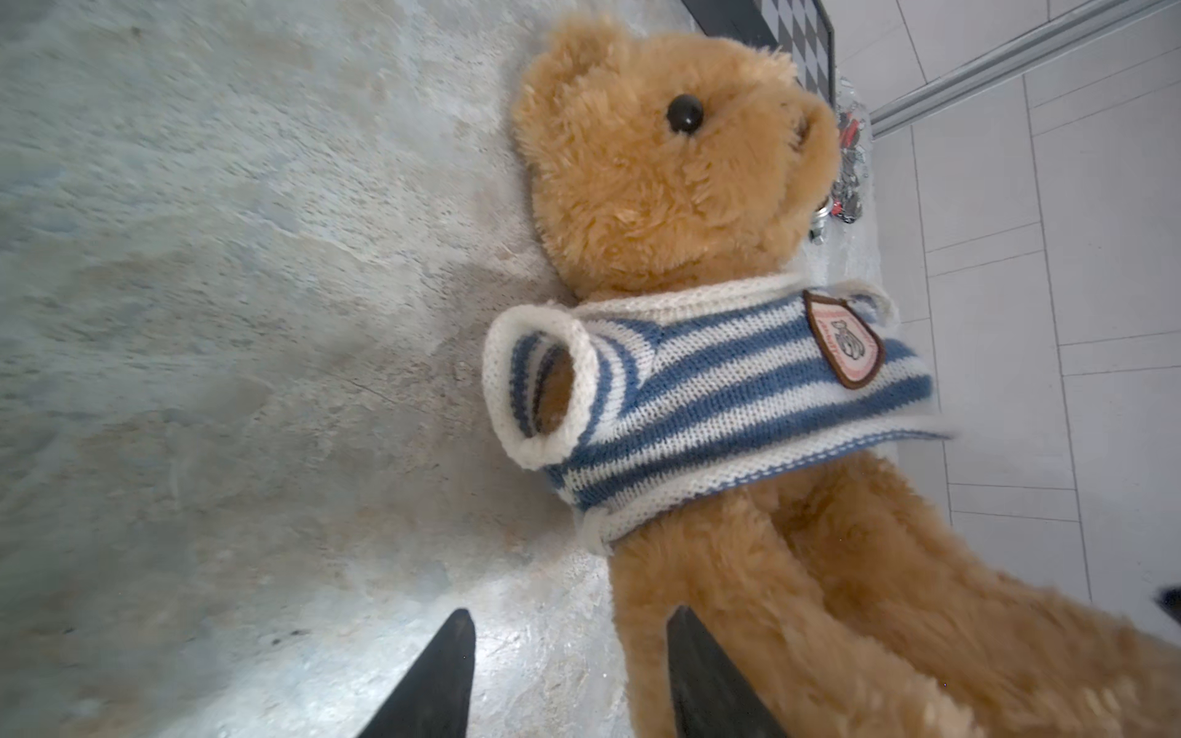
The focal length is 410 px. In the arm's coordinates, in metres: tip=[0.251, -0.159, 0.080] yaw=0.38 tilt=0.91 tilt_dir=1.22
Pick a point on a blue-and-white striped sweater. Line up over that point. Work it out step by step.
Blue-and-white striped sweater: at (735, 383)
Where the gripper would land: (430, 571)
Error right in the image ≈ 0.065 m
Error up in the image ≈ 0.059 m
Image right, in the arm's axes = (cos(yaw), sin(yaw)) = (cos(0.38), sin(0.38)) = (0.929, 0.371)
Image up, in the arm's axes = (-sin(yaw), cos(yaw)) = (-0.371, 0.929)
Move = error right × image right + error up × image up = 0.065 × (0.929, 0.371) + 0.059 × (-0.371, 0.929) = (0.038, 0.079) m
New position = tip + move = (0.251, -0.159) + (0.038, 0.079) = (0.289, -0.080) m
Length of the move = √(0.038² + 0.079²) = 0.088 m
Lined up already (within 0.02 m)? 0.088 ≥ 0.02, so no
